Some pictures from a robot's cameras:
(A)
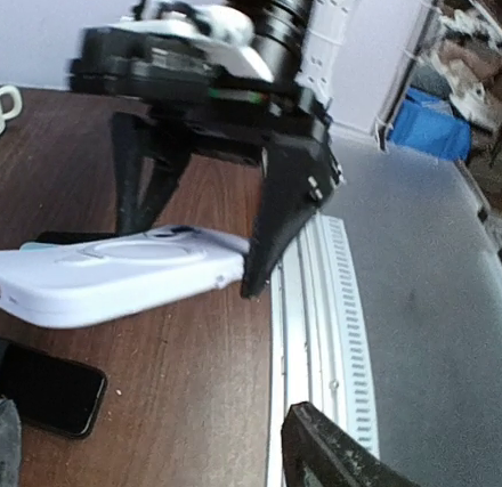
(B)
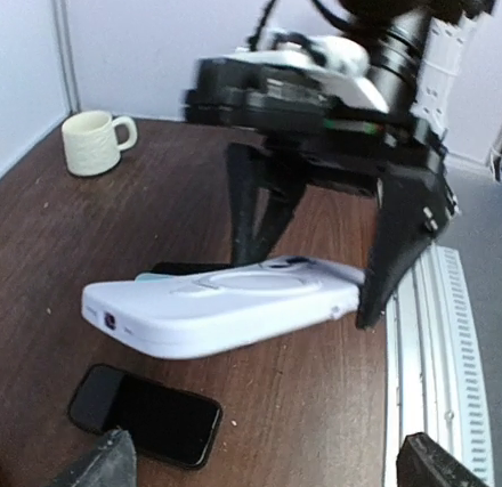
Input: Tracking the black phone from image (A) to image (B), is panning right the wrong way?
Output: no
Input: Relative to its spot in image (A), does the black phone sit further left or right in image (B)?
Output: right
